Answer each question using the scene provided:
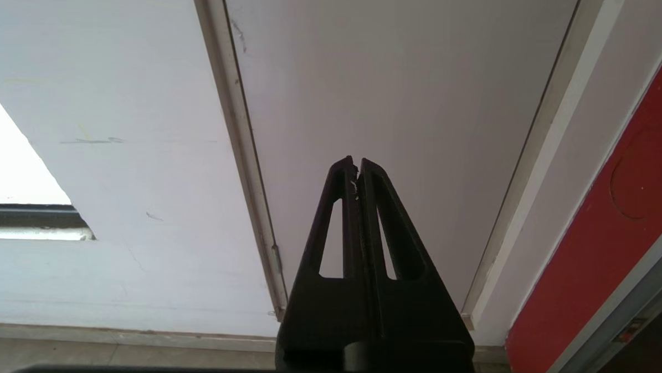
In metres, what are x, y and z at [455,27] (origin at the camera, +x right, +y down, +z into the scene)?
(0.187, -0.239, 0.540)

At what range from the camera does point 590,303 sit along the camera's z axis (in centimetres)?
66.1

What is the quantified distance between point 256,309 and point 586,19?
3.217 ft

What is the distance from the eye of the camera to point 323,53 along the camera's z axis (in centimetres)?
57.5

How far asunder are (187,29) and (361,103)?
299 mm

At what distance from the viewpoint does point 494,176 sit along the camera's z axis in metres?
0.71

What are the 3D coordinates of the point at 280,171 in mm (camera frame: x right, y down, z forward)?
(-105, -31, 738)

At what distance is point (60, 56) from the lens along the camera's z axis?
56.8 centimetres

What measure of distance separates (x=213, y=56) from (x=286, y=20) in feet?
0.43

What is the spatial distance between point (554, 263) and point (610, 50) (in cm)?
46.0

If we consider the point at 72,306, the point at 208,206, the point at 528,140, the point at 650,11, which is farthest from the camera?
the point at 72,306

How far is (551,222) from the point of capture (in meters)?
0.73

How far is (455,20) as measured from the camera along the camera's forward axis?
0.54 metres

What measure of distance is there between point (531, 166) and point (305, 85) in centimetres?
45.4

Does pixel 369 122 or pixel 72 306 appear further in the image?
pixel 72 306

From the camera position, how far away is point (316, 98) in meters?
0.63

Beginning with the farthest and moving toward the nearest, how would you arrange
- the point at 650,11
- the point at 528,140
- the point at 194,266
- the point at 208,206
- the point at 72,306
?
the point at 72,306 > the point at 194,266 > the point at 208,206 > the point at 528,140 > the point at 650,11

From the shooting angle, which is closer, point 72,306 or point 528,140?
point 528,140

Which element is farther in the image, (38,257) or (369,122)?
(38,257)

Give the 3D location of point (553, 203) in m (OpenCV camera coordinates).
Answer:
(0.431, 0.034, 0.703)

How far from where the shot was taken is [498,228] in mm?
808

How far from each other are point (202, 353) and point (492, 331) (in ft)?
2.98

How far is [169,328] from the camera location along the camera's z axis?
3.748 feet
